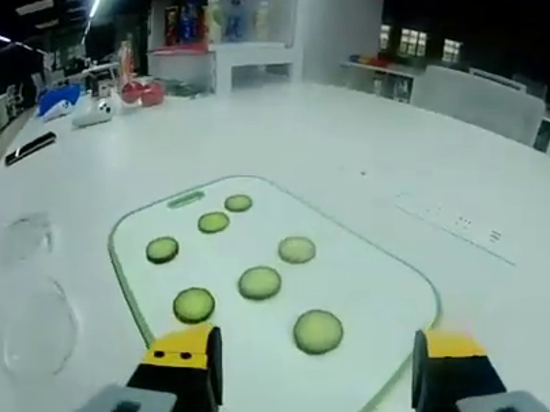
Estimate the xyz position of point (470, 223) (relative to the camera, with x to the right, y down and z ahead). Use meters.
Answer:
(0.226, 0.023, 0.279)

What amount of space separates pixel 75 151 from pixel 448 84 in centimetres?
105.2

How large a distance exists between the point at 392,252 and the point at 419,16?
3.800 metres

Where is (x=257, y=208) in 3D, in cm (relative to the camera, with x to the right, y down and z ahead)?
(-1.8, 0.3, 30.4)

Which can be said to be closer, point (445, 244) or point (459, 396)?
point (459, 396)

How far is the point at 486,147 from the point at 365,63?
6.909ft

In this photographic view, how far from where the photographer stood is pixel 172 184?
14.26 inches

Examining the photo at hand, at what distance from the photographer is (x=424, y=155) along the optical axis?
17.71 inches

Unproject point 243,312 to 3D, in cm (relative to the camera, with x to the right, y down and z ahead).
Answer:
(-2.4, 7.5, 19.4)

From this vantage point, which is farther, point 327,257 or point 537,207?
point 537,207

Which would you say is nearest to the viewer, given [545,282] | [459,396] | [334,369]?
[459,396]

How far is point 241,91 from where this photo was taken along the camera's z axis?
0.893m

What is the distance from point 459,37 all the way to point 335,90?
296.9 centimetres

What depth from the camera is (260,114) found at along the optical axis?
0.642 meters

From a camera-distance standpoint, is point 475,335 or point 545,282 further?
point 545,282

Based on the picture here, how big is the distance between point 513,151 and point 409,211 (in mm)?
493

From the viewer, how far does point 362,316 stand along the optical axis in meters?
0.186

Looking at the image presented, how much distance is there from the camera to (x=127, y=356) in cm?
16.1

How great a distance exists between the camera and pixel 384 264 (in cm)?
22.9

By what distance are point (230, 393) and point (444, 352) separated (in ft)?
0.400

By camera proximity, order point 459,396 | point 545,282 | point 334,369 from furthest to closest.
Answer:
point 545,282
point 334,369
point 459,396

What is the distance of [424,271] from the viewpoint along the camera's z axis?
0.224 meters

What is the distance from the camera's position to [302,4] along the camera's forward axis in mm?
896
